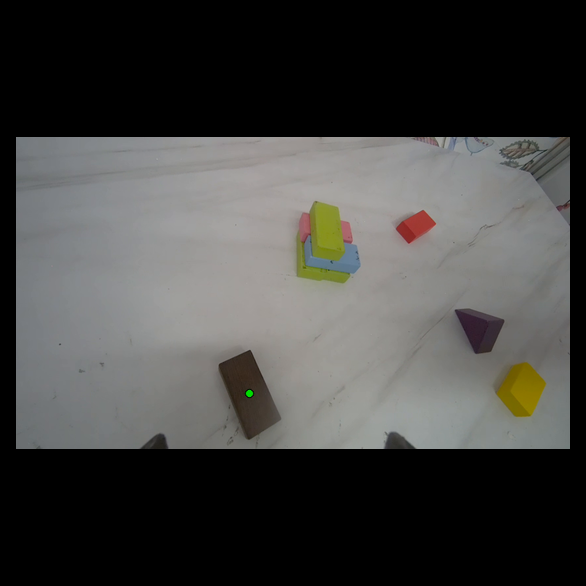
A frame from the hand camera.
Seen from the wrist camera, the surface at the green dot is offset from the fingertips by 2.1 centimetres left.
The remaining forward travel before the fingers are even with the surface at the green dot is 7.4 centimetres.
